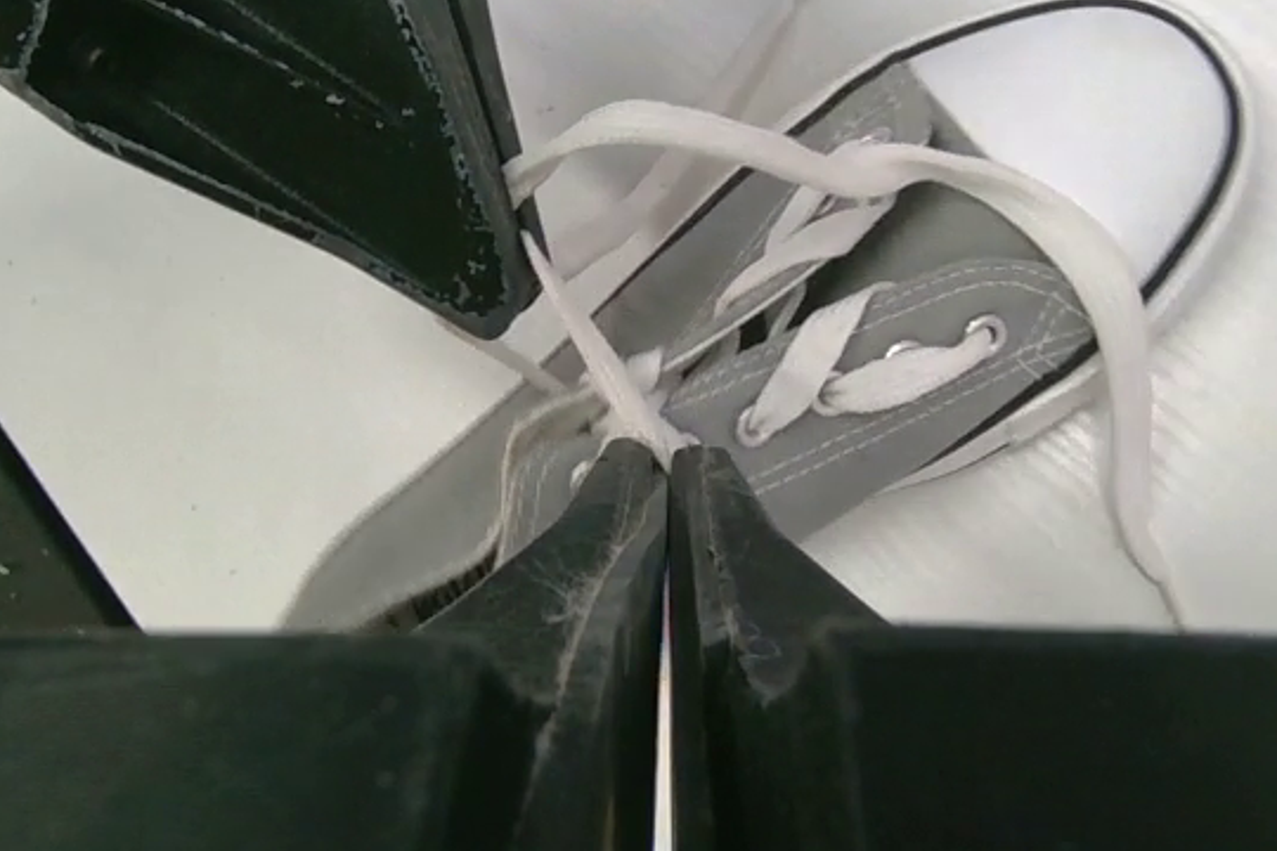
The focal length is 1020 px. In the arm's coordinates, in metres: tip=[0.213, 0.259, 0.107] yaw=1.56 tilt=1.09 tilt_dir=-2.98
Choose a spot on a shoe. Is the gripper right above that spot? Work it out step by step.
Shoe: at (932, 265)
Where the gripper would land: (807, 497)
Error right in the image ≈ 0.035 m
Error up in the image ≈ 0.044 m
Image right, in the arm's axes = (cos(yaw), sin(yaw)) = (cos(1.56), sin(1.56)) = (0.011, 1.000)
Image up, in the arm's axes = (-sin(yaw), cos(yaw)) = (-1.000, 0.011)
Move = error right * image right + error up * image up = 0.035 * (0.011, 1.000) + 0.044 * (-1.000, 0.011) = (-0.044, 0.035) m
New position = tip + move = (0.213, 0.259) + (-0.044, 0.035) = (0.169, 0.294) m
Distance to move = sqrt((-0.044)^2 + 0.035^2) = 0.056 m
Lined up (within 0.02 m)? 0.056 >= 0.02, so no
